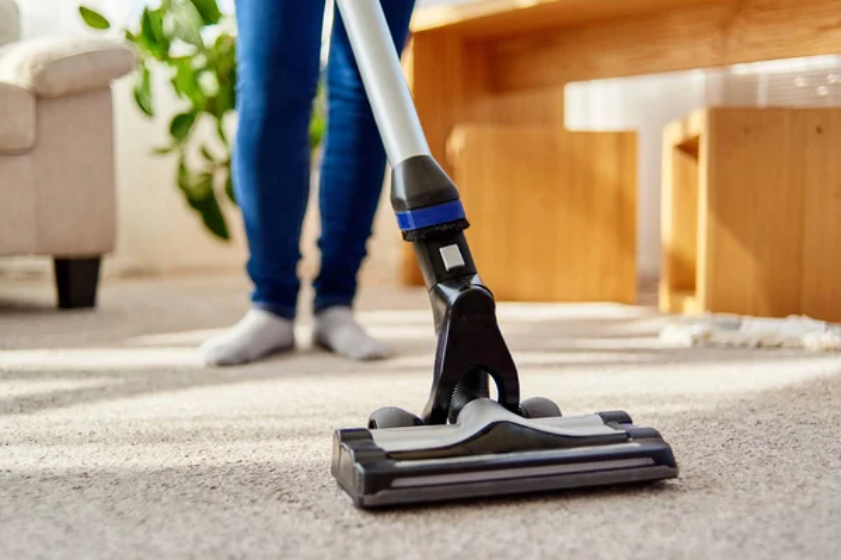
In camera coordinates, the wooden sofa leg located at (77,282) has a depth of 2.2 metres.
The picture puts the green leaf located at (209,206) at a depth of 2.7 metres.
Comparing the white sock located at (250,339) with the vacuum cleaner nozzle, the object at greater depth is the white sock.
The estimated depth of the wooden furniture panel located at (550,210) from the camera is 2.3 metres.
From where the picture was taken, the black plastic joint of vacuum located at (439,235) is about 1.3 metres away.
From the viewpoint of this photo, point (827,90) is 2.5 metres away.
